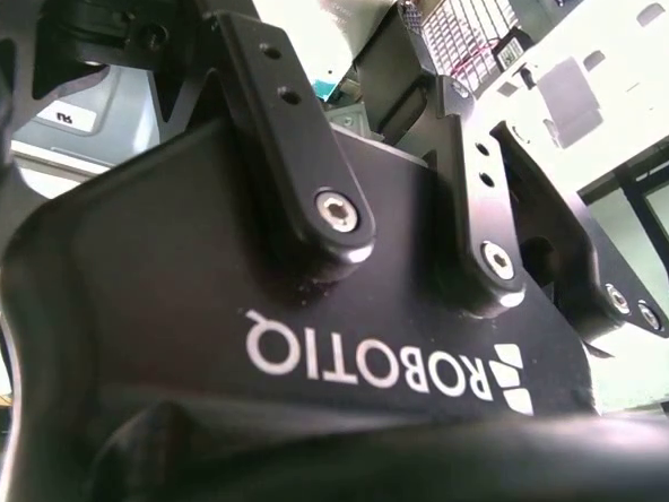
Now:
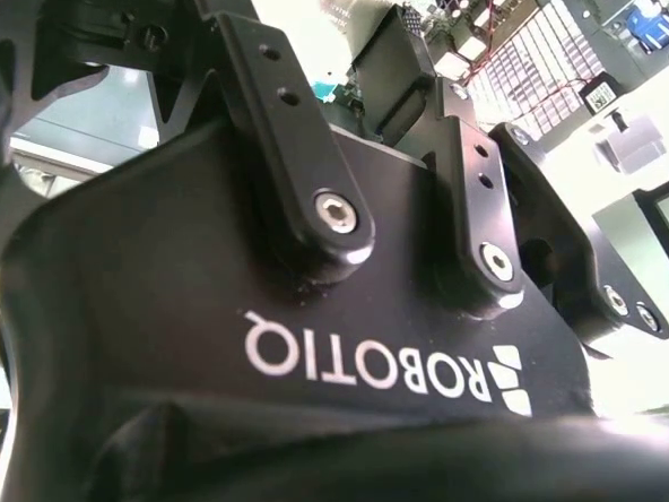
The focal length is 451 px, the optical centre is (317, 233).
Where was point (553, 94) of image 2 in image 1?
[473, 55]
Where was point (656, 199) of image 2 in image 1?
[647, 194]
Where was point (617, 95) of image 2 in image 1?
[524, 49]
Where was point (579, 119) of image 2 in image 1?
[491, 77]
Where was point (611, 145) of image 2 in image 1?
[553, 117]
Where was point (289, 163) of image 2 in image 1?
on the gripper
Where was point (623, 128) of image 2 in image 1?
[531, 86]
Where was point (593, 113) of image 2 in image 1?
[502, 71]
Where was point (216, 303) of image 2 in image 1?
on the gripper
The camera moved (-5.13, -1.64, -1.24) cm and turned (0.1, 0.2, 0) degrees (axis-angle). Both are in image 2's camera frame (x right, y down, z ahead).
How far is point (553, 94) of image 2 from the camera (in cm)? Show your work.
Same point in image 1: (473, 55)
Lens distortion: small
Without the rotation = (473, 55) rotated by (-0.1, -0.2, 0) degrees = (471, 56)
Disparity in x = 471 - 553 = -82 px
Pixels from centre = 471 - 317 = 154 px
Depth = (focal length * move right - pixels from centre * move ahead) / disparity = (451 * (-5.13) - 154 * (-1.24)) / (-82) = (-2313.63 - (-190.96)) / (-82) = -2122.67 / (-82) = 25.9 cm
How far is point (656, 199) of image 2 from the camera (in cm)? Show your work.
Same point in image 1: (647, 194)
Lens distortion: small
Without the rotation = (647, 194) rotated by (-0.1, -0.2, 0) degrees = (645, 195)
Disparity in x = 645 - 656 = -11 px
Pixels from centre = 645 - 317 = 328 px
Depth = (focal length * move right - pixels from centre * move ahead) / disparity = (451 * (-5.13) - 328 * (-1.24)) / (-11) = (-2313.63 - (-406.72)) / (-11) = -1906.91 / (-11) = 173.4 cm
